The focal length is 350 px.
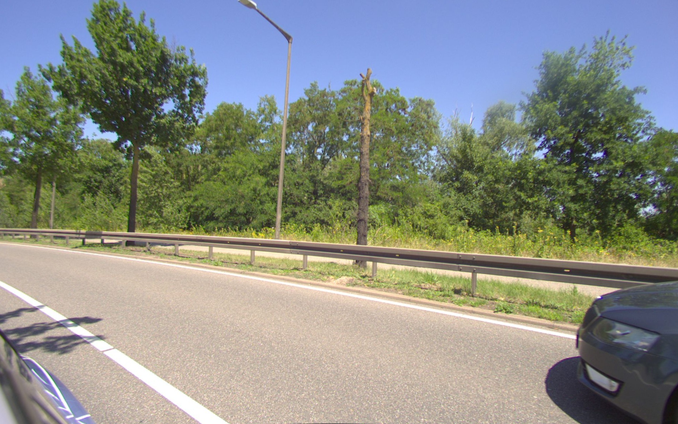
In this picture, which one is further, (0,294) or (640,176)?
(640,176)

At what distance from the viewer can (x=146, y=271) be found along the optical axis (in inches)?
358

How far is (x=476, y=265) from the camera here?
5.51 m

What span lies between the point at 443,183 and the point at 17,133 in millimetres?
28298

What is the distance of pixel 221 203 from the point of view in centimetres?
2436

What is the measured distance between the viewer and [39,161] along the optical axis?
21669mm

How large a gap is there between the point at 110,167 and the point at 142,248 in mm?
37860

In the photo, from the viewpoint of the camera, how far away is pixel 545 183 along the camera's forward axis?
640 inches

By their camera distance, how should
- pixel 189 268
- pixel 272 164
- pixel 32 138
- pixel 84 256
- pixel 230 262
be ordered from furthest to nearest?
pixel 272 164 > pixel 32 138 > pixel 84 256 > pixel 230 262 > pixel 189 268

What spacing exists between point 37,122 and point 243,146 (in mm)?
13302

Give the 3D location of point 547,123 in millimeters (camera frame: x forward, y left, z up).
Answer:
(16656, -10122, 3989)

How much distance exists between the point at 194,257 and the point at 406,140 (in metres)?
17.0

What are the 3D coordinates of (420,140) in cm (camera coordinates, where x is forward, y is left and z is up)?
(2377, -583, 463)

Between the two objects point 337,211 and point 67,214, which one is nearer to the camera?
point 337,211

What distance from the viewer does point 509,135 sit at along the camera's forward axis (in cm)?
2681

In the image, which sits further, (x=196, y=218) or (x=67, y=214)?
(x=67, y=214)

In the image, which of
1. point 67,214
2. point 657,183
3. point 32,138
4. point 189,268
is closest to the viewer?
point 189,268

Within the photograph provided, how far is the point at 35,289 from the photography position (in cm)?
700

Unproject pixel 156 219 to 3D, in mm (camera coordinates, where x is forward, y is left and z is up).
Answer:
(28553, 14321, -667)

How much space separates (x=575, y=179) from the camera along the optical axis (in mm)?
15963

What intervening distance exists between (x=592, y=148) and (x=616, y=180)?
1825 millimetres

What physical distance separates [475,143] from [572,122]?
7.86 meters

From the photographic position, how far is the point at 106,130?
15607 mm
